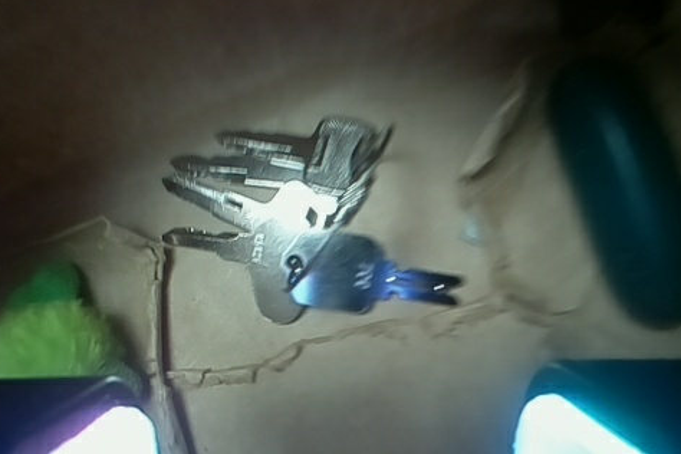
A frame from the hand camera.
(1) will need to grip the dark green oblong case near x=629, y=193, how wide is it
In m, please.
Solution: The dark green oblong case near x=629, y=193: about 0.025 m.
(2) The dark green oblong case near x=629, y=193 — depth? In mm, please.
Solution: Roughly 115 mm from the viewpoint.
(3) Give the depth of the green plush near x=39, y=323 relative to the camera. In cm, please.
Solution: It's about 12.3 cm away.
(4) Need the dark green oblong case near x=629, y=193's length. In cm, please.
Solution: It's about 7.4 cm long.
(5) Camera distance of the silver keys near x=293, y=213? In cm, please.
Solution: It's 14.8 cm away.
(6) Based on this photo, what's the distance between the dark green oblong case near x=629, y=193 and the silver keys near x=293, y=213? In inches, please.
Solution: Somewhere around 3.6 in.
